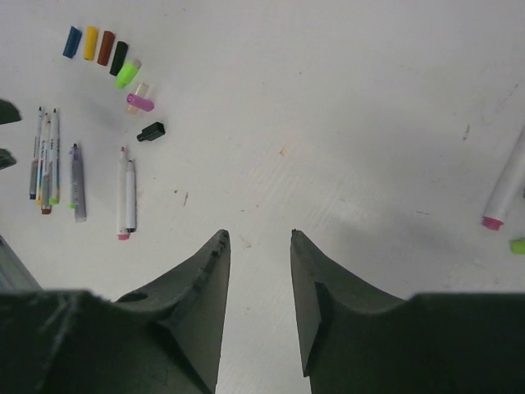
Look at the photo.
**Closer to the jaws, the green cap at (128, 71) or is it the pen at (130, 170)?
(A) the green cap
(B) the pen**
B

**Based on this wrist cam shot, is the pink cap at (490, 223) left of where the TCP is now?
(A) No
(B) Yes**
A

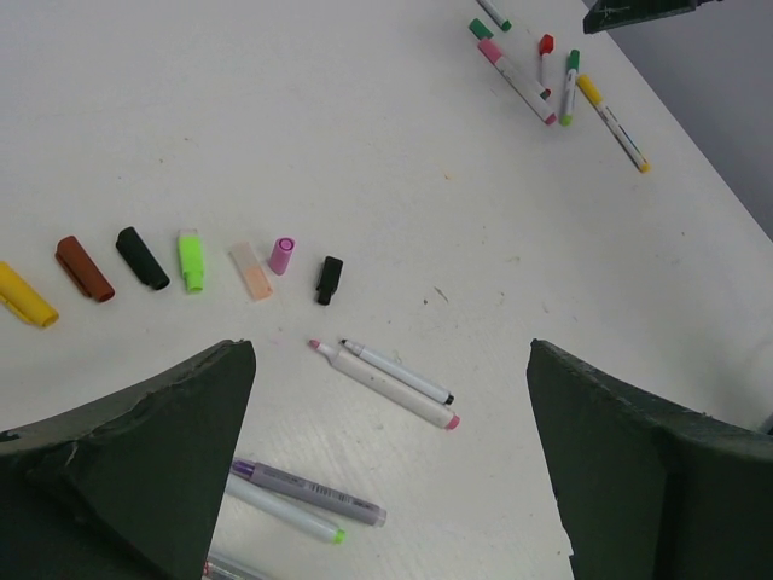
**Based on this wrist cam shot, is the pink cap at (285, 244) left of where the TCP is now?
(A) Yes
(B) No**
A

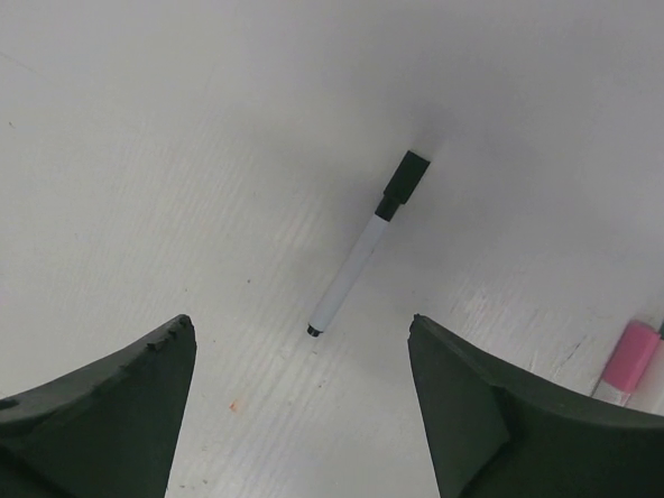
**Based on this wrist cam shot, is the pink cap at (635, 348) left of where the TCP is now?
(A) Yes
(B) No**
B

